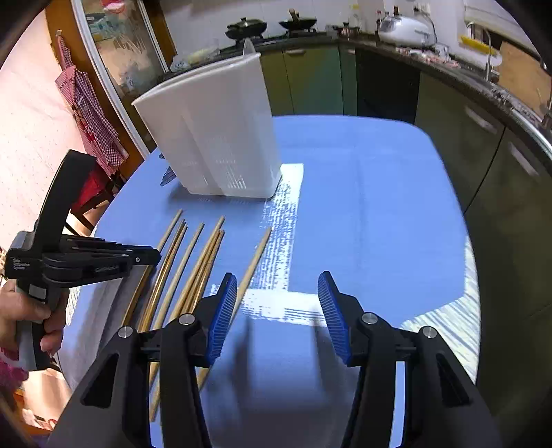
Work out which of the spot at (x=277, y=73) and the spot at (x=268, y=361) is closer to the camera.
The spot at (x=268, y=361)
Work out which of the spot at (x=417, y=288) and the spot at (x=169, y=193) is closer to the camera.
The spot at (x=417, y=288)
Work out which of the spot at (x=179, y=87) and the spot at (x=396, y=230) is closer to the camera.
The spot at (x=179, y=87)
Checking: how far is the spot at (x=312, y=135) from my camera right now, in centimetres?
32.3 centimetres
